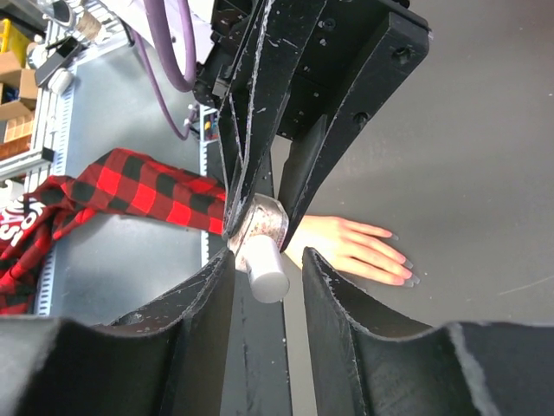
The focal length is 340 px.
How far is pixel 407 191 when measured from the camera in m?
0.452

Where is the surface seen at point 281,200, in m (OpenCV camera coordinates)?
(0.003, -0.006, 0.193)

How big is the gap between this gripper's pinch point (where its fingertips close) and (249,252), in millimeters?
9

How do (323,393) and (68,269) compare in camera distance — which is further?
(68,269)

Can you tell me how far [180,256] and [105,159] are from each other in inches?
8.31

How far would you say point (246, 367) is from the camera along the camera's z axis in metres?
0.470

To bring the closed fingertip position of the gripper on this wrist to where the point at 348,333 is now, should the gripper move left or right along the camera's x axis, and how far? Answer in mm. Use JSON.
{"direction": "right", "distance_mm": 17}

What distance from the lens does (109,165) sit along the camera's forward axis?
57.0 cm

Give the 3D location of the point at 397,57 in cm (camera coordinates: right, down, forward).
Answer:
(5.2, -6.6, 14.6)

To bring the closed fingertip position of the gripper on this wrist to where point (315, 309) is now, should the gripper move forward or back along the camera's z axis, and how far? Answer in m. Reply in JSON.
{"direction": "back", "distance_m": 0.047}

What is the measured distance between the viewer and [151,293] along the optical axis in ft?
1.831

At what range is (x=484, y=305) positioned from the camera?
38.8 centimetres

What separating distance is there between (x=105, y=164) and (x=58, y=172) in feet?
0.751

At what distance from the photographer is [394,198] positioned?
456mm

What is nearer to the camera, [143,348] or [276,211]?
[143,348]

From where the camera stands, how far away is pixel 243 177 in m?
0.163

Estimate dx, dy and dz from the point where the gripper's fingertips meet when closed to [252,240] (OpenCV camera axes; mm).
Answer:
(-8, -6, 9)

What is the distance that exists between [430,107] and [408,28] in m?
0.372

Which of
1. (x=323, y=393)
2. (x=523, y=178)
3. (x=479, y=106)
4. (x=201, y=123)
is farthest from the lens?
(x=201, y=123)

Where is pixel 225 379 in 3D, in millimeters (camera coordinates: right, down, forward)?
(-73, 237, 476)

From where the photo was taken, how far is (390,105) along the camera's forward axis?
0.490 m

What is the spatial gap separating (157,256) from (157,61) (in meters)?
0.404

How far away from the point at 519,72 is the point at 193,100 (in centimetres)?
51.0

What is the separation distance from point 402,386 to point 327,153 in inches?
5.23

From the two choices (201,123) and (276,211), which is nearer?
(276,211)

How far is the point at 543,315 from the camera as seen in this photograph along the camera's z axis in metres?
0.366

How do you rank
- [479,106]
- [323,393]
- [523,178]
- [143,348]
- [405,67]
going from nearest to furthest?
[143,348] → [323,393] → [405,67] → [523,178] → [479,106]
